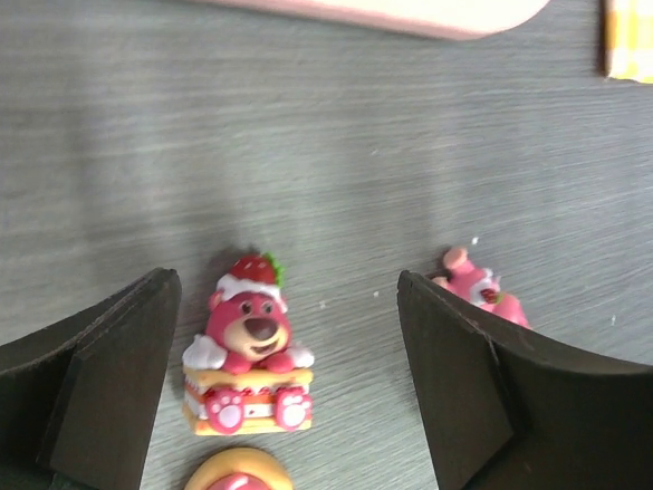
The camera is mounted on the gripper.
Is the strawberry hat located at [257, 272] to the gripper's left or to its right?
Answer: Left.
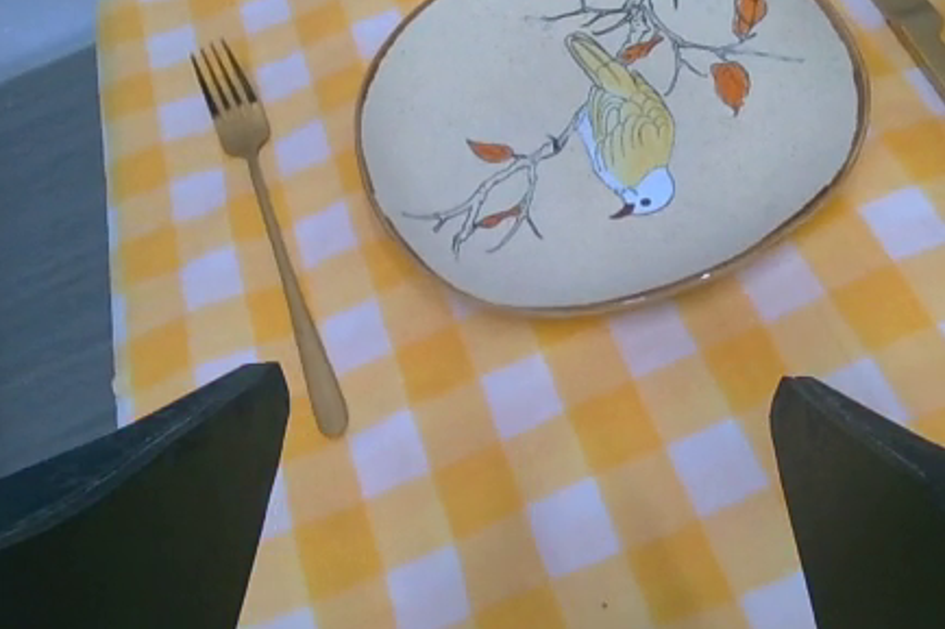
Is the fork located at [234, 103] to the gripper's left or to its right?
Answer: Left.
